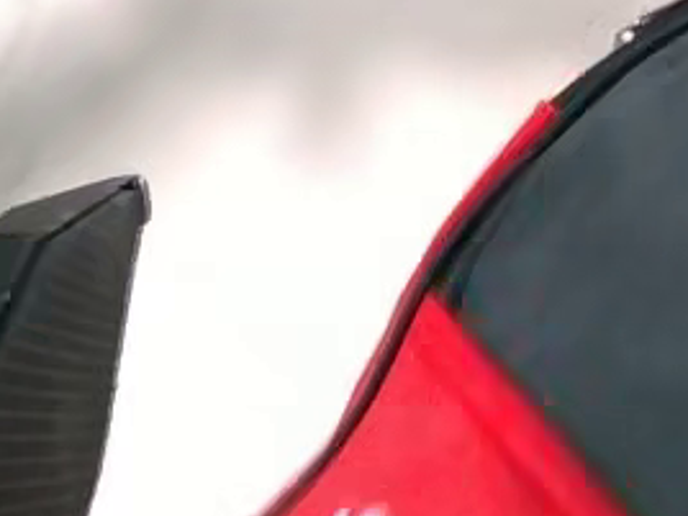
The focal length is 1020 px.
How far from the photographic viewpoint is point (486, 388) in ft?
0.65

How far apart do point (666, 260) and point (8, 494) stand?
0.16 meters

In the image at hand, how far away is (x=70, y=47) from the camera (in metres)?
0.33

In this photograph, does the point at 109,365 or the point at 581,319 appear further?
the point at 581,319

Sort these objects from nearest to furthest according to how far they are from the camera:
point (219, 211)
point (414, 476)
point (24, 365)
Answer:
point (24, 365) < point (414, 476) < point (219, 211)

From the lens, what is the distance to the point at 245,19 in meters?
0.30

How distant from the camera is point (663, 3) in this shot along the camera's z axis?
0.24 meters

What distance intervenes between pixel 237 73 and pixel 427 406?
0.428 feet

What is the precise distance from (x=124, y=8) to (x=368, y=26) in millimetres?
92

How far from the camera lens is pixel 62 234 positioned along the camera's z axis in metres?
0.08

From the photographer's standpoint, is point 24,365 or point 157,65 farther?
point 157,65

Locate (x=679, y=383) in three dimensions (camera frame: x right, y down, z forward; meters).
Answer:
(0.064, 0.024, 0.196)

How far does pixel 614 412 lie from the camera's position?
0.20 meters

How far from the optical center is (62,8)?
0.34m

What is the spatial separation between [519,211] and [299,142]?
0.07m

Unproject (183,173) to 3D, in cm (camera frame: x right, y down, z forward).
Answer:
(-4.4, -2.4, 28.0)

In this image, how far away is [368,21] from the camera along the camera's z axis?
11.07 inches

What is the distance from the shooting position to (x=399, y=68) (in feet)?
0.88

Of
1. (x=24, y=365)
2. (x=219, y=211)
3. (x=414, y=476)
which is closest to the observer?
(x=24, y=365)

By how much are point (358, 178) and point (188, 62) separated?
0.08m

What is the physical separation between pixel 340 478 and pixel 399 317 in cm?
3.6

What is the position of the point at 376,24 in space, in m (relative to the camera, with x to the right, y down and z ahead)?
(0.009, -0.066, 0.280)
